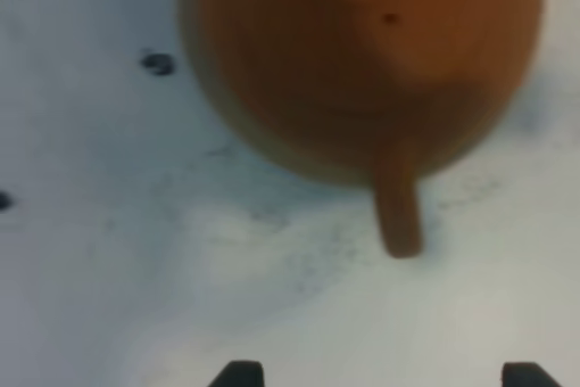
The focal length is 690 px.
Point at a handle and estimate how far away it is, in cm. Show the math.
Position in the image: (405, 213)
Edges: (392, 145), (402, 258)
Span in the image = √((402 − 392)² + (258 − 145)²) = 113 px
True span ≈ 3.8 cm
Depth = focal length × true span ÷ span in the image = 690 × 3.8 ÷ 113 = 23.2 cm
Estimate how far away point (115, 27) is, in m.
0.225
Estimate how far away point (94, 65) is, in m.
0.227
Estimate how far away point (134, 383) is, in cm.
23.8
